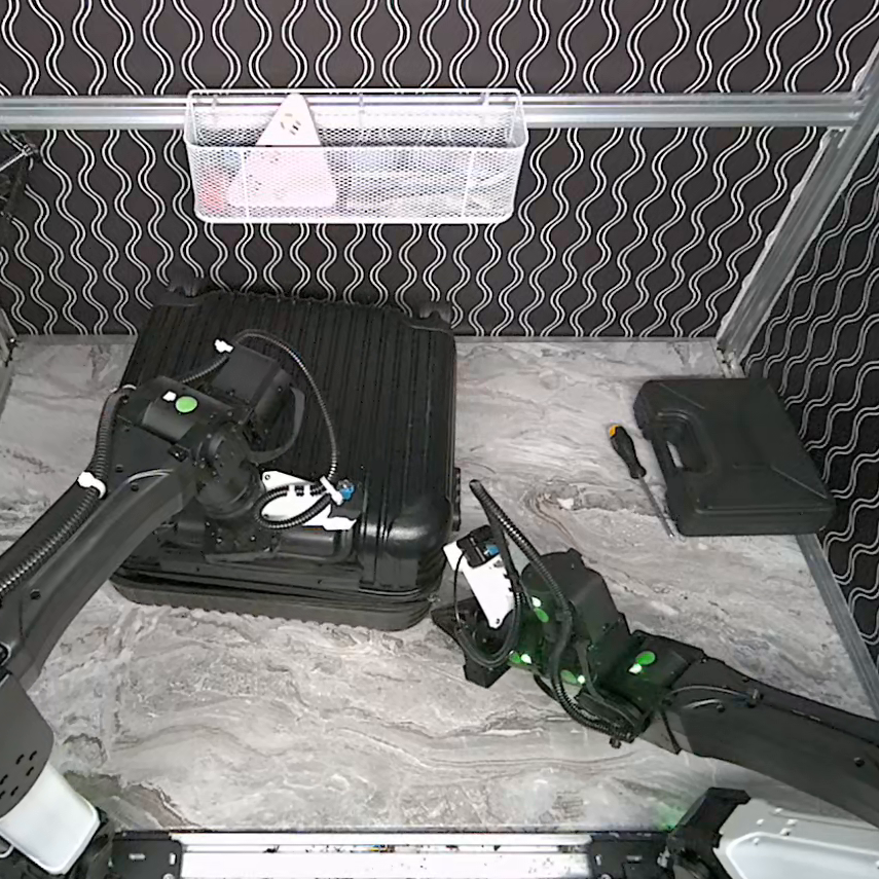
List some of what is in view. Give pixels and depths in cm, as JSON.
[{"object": "black plastic tool case", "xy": [730, 454], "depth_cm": 102.0}, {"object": "black handled screwdriver", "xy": [624, 443], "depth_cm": 107.9}, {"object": "pink triangular card", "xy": [288, 169], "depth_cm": 88.5}]
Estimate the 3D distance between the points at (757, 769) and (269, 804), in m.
0.474
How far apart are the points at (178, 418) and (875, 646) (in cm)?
92.2
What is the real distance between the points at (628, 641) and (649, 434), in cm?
49.4
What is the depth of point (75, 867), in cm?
64.4
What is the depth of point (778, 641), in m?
0.915
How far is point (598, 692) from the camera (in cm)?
64.0
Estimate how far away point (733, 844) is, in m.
0.627
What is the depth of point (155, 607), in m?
0.910
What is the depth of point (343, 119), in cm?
93.3
